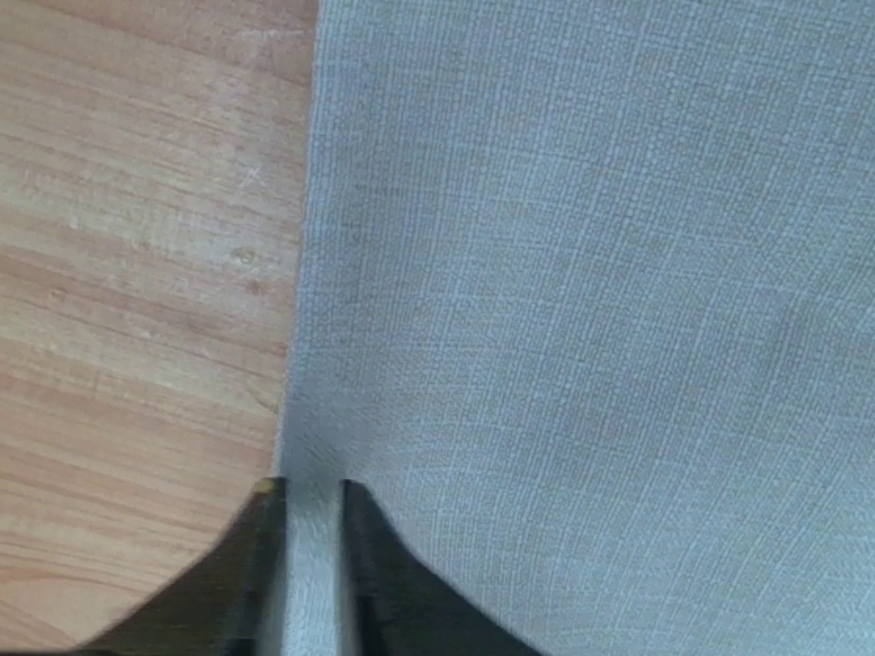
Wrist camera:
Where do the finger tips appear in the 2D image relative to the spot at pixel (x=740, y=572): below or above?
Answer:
above
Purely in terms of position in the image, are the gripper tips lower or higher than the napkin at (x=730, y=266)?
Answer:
lower
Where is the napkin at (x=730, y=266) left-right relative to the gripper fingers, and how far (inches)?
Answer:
right by 2.8
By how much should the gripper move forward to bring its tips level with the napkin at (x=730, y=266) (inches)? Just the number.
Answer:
1.1
